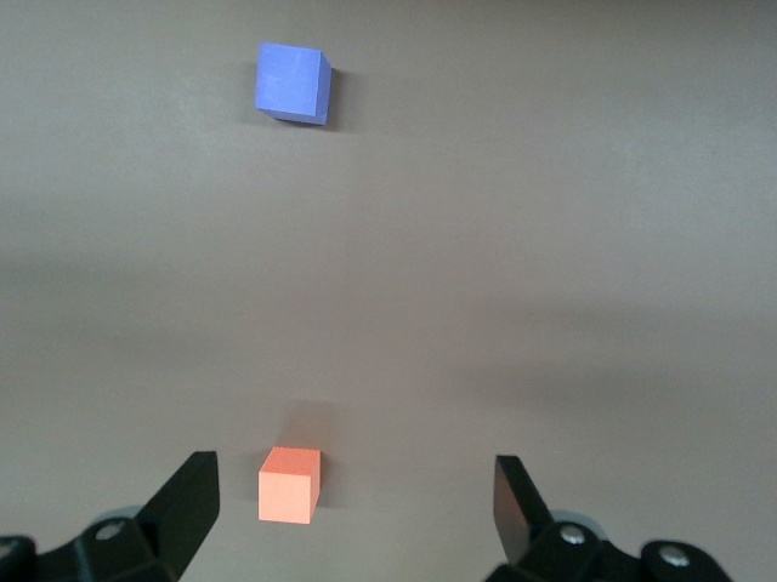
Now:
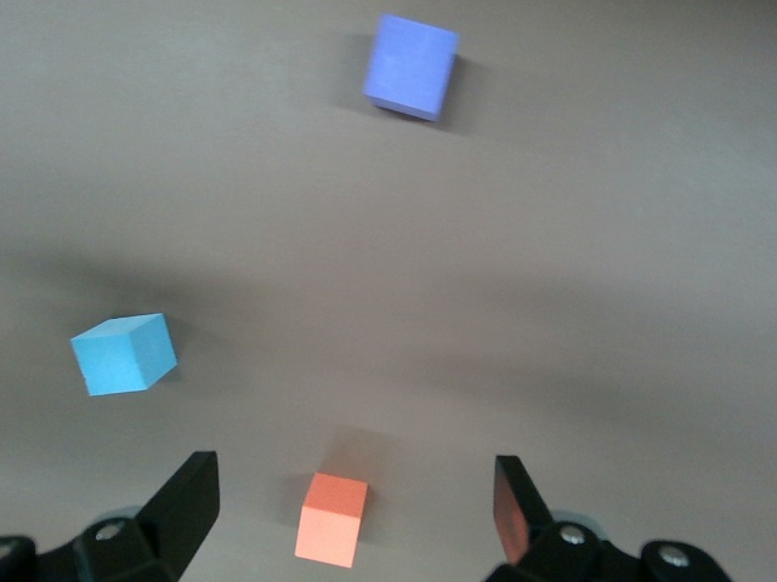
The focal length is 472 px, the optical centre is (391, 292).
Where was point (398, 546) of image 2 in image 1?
[358, 505]
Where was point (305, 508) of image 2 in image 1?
[262, 473]
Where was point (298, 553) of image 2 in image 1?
[261, 517]
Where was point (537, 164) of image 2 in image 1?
[415, 148]
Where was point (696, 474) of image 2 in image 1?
[604, 399]
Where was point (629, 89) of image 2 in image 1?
[479, 77]
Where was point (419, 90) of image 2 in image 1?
[299, 99]
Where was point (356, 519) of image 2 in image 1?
[308, 477]
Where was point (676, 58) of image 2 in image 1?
[511, 49]
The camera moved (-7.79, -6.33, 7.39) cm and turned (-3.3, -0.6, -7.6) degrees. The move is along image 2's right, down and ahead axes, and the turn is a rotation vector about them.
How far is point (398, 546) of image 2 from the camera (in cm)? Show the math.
Match in image 1: (358, 505)
Lens distortion: small
Corrected for the turn = (358, 505) rotated by (3.3, 0.6, 7.6) degrees = (338, 467)
Parallax in y = 467 - 546 = -79 px
Pixels from centre = 467 - 292 = 175 px
Depth = (focal length * move down - pixels from centre * move ahead) / parallax = (472 * (-6.33) - 175 * 7.39) / (-79) = (-2987.76 - 1293.25) / (-79) = -4281.01 / (-79) = 54.2 cm
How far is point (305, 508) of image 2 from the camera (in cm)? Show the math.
Match in image 1: (262, 473)
Lens distortion: small
Corrected for the turn = (262, 473) rotated by (3.3, 0.6, 7.6) degrees = (249, 424)
Parallax in y = 424 - 508 = -84 px
Pixels from centre = 424 - 292 = 132 px
Depth = (focal length * move down - pixels from centre * move ahead) / parallax = (472 * (-6.33) - 132 * 7.39) / (-84) = (-2987.76 - 975.48) / (-84) = -3963.24 / (-84) = 47.2 cm
